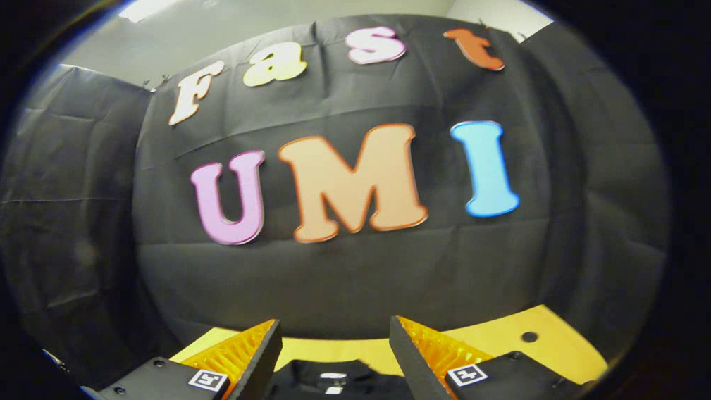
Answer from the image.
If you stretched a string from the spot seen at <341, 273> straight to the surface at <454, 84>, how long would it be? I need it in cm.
79.0
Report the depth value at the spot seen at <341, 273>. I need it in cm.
59.7
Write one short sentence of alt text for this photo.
Colorful letters spell "Fast UMI" on a black cloth backdrop, seen in a fisheye view above a gripper's two fingers.
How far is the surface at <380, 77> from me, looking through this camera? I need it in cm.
66.7
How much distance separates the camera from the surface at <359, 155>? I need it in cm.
62.9
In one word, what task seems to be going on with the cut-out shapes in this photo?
Spelling
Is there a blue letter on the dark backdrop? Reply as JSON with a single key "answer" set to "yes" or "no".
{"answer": "yes"}
